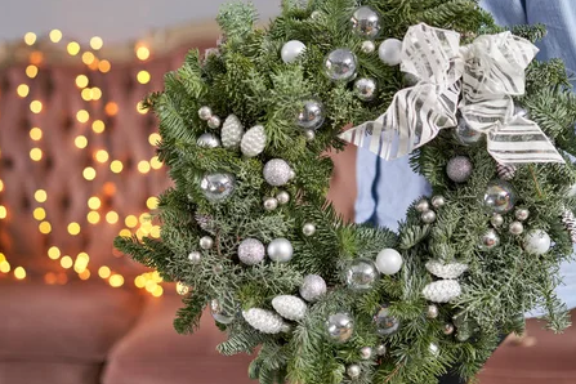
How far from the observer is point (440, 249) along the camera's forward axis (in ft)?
2.17

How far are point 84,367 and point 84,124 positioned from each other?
0.88 meters

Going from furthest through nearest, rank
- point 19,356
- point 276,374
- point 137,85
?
point 137,85, point 19,356, point 276,374

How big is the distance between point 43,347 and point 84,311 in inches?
6.2

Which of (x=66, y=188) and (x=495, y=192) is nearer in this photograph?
(x=495, y=192)

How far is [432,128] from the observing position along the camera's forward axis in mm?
614

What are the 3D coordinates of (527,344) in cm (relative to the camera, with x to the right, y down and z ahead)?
(58, 37, 148)

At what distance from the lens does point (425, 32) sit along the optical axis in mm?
604

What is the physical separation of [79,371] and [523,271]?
1.17 m

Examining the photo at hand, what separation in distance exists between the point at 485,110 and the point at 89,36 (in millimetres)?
1857

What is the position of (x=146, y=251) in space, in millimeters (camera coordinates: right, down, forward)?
(-168, 71, 694)

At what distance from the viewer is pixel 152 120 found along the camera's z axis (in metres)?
1.99

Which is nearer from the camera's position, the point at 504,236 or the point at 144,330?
the point at 504,236

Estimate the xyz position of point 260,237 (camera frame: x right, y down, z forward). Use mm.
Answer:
(-30, 50, 652)

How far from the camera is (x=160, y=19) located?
212 centimetres

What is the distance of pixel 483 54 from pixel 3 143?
1.84m

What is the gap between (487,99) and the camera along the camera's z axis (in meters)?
0.62

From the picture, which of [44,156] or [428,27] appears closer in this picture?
[428,27]

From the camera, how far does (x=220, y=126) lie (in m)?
0.65

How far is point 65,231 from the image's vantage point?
2.03 m

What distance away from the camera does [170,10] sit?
212 cm

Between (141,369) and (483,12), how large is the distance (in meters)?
1.16

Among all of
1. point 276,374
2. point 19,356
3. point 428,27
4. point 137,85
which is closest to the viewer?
point 428,27
